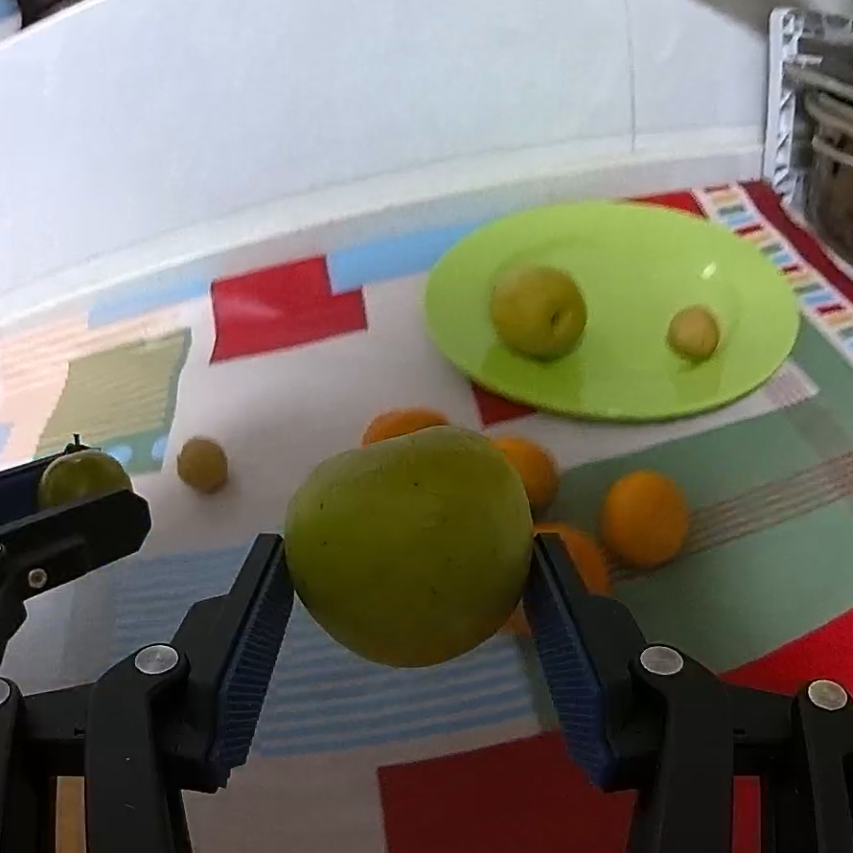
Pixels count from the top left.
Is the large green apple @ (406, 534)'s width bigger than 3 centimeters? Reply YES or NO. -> YES
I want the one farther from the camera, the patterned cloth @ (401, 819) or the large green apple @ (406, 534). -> patterned cloth
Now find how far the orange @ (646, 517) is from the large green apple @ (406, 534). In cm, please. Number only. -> 13.6
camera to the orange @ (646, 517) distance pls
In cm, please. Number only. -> 19.8
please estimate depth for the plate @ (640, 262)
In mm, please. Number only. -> 360
